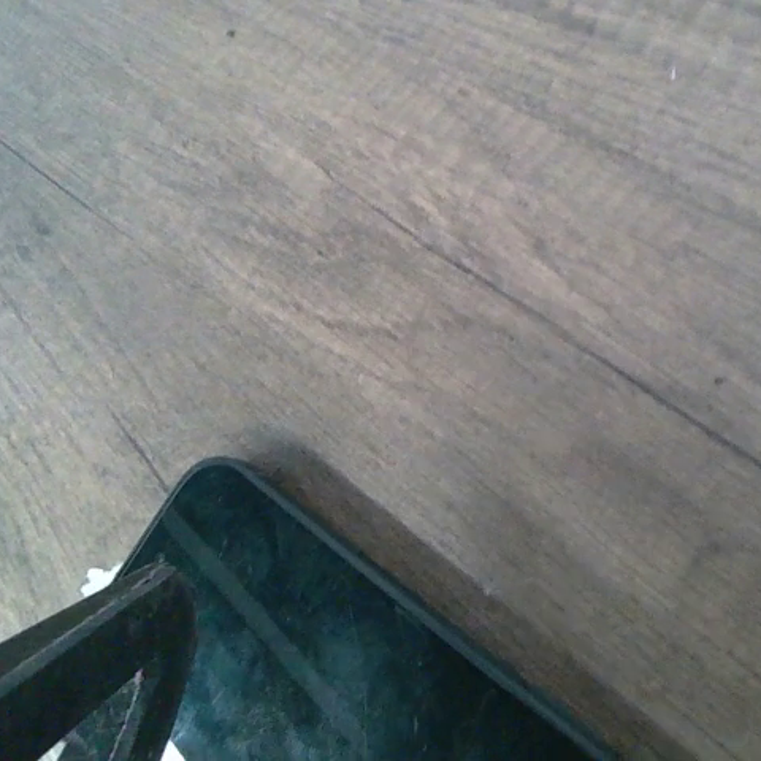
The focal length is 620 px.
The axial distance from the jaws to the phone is 0.016 m.
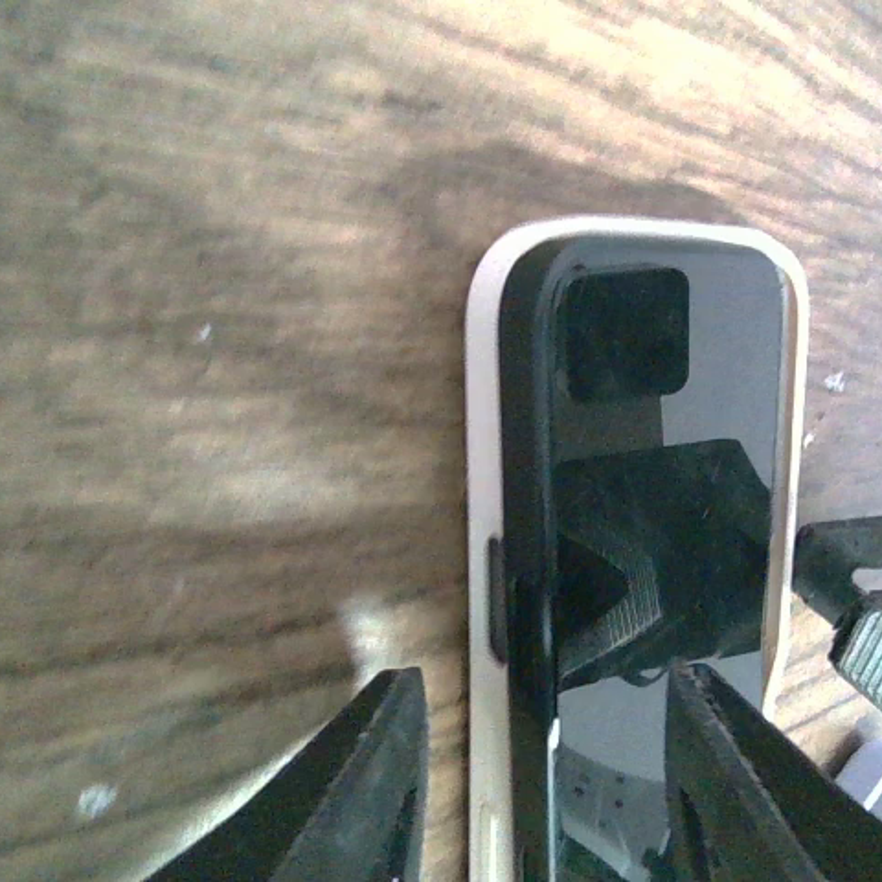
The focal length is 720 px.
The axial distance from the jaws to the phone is 0.021 m.
